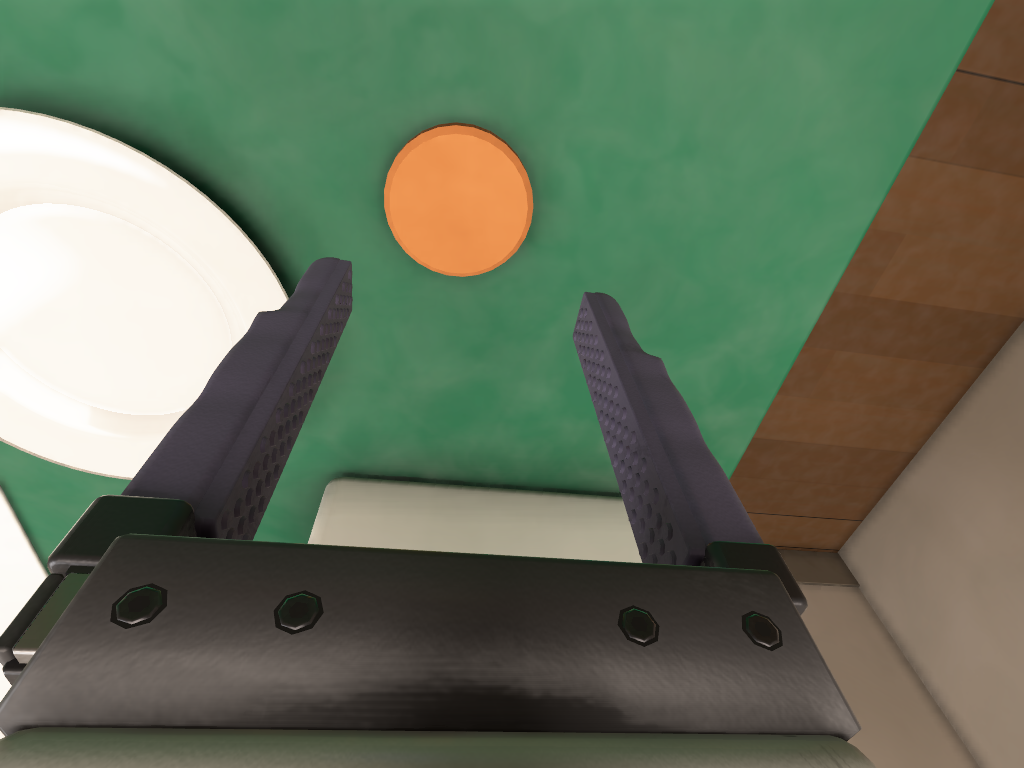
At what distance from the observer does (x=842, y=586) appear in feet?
5.185

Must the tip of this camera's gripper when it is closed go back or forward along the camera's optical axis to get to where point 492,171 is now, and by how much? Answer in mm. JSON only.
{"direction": "forward", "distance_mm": 77}

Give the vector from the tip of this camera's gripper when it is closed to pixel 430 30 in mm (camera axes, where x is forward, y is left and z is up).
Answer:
(54, 20, 122)

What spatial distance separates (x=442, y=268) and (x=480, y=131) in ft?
0.220

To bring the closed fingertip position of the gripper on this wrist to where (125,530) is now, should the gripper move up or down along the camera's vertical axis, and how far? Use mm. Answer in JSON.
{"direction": "down", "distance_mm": 45}

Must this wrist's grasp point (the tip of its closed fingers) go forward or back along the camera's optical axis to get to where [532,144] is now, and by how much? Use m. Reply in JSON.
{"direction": "forward", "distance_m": 0.082}

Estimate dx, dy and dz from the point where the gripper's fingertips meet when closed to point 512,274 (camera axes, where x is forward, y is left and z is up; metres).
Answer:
(0.118, -0.014, 0.033)

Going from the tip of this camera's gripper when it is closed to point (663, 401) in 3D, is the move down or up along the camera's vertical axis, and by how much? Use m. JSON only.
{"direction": "down", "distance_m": 0.030}

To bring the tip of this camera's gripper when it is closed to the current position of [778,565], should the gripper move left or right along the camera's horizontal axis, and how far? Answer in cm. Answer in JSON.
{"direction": "right", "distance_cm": 5.5}

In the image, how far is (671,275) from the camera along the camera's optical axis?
290 mm

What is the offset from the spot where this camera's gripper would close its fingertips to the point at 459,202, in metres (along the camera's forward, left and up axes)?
(0.084, 0.011, 0.060)

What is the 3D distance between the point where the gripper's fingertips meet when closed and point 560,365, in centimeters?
16.1

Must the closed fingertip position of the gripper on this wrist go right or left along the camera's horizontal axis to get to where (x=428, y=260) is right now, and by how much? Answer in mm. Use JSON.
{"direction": "left", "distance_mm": 29}

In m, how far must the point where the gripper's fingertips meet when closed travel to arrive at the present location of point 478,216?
0.104

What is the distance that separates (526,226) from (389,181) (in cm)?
6.8

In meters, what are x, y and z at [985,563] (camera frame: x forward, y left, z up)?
(1.239, -1.121, -0.425)

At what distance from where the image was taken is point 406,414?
33.4 cm

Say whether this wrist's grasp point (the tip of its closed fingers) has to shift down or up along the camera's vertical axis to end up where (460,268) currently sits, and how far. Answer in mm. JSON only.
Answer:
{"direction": "up", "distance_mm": 33}

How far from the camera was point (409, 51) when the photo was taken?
0.223 meters

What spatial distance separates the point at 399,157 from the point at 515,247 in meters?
0.068
